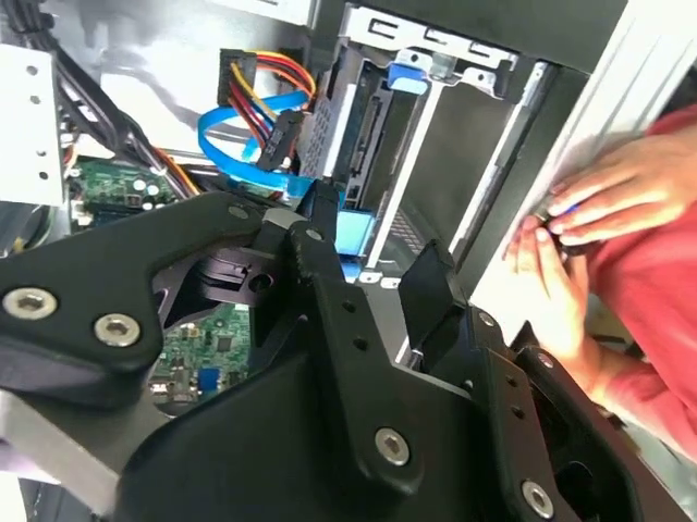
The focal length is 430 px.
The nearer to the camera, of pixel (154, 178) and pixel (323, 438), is pixel (323, 438).
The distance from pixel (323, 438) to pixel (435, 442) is 0.8in.
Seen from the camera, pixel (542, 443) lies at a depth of 3.1in.
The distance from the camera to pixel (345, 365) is 2.9in.
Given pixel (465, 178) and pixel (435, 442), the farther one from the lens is pixel (465, 178).
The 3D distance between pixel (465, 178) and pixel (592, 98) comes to 9.8in.
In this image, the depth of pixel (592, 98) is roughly 16.4in.
